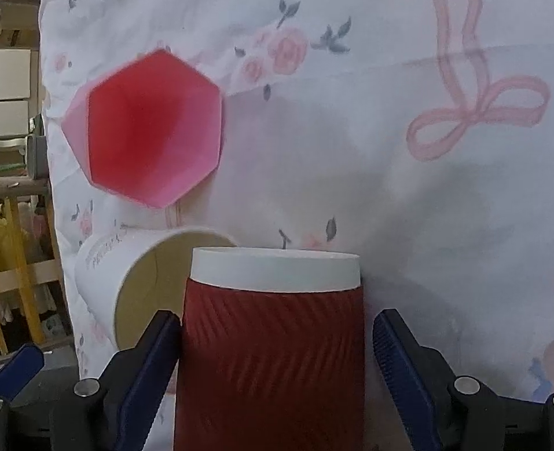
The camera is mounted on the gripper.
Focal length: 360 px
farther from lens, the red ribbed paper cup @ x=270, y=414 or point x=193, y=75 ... point x=193, y=75
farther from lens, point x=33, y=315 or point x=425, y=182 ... point x=33, y=315
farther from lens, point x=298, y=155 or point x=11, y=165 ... point x=11, y=165
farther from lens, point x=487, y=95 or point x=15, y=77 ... point x=15, y=77
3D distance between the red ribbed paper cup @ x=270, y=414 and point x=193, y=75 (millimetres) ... 134
